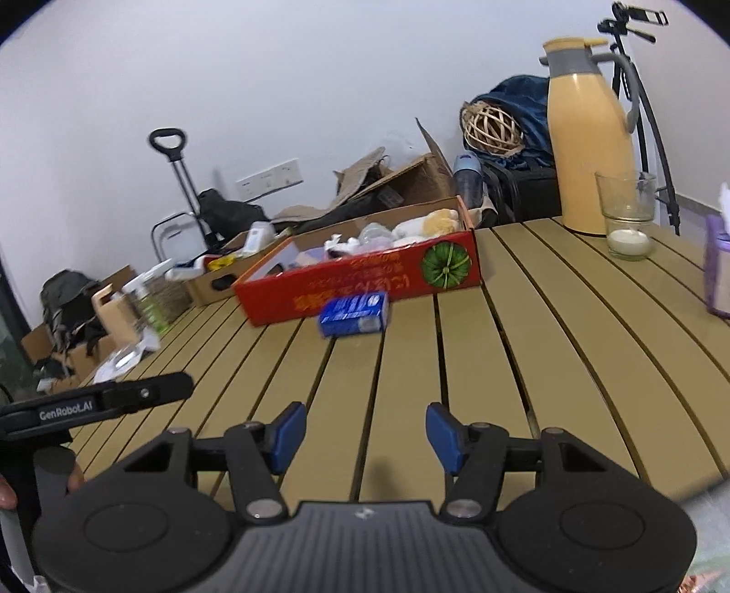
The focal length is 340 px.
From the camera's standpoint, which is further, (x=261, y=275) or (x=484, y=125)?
(x=484, y=125)

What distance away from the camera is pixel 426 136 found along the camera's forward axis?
28.82 inches

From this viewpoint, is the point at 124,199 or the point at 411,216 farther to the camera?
the point at 124,199

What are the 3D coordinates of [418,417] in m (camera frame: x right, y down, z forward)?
(0.038, 0.065, 0.241)

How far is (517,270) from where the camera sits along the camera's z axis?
0.393m

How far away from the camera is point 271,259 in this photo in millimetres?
555

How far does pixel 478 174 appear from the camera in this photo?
677 millimetres

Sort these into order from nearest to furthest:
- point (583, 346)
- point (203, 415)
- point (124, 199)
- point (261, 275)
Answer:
point (583, 346), point (203, 415), point (261, 275), point (124, 199)

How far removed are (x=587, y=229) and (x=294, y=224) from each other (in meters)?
0.639

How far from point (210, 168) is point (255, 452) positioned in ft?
4.439

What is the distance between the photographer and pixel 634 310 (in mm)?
250

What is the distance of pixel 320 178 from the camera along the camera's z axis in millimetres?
1104

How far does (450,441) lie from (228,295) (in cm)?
66.0

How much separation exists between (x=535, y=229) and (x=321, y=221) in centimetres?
42.0

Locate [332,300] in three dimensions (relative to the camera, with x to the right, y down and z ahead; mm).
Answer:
(-42, -35, 412)

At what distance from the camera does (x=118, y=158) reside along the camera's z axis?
1084 mm

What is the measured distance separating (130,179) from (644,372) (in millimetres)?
1730

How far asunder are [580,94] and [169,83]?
141.0 centimetres

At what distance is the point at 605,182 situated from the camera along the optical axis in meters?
0.308

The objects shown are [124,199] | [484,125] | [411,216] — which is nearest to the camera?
[411,216]

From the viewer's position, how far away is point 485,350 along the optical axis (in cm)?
28.3

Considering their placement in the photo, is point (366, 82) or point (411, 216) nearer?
point (411, 216)

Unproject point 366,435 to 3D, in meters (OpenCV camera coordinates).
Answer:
(0.000, 0.079, 0.244)
